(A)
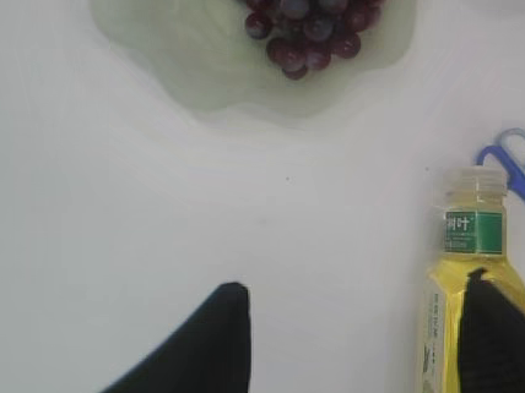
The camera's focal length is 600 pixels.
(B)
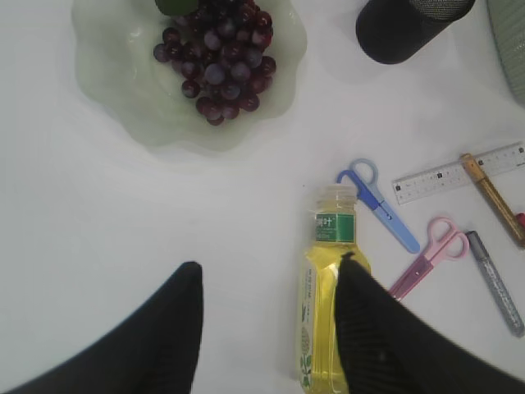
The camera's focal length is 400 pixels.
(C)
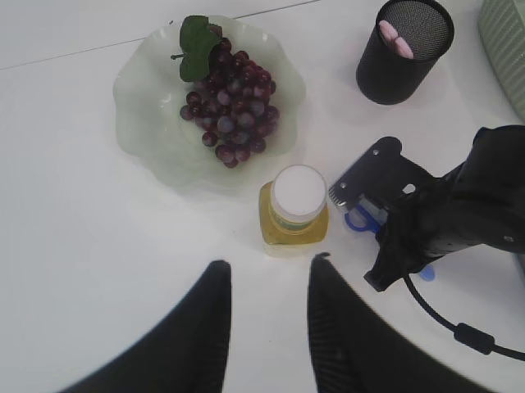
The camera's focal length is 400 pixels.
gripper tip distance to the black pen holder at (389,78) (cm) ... 40.1
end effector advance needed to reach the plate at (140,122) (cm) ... 36.9
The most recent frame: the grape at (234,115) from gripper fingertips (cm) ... 33.6
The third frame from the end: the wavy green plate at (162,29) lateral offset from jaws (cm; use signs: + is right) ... -12.7
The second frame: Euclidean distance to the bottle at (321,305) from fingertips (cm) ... 27.9
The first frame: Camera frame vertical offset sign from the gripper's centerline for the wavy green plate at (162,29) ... up
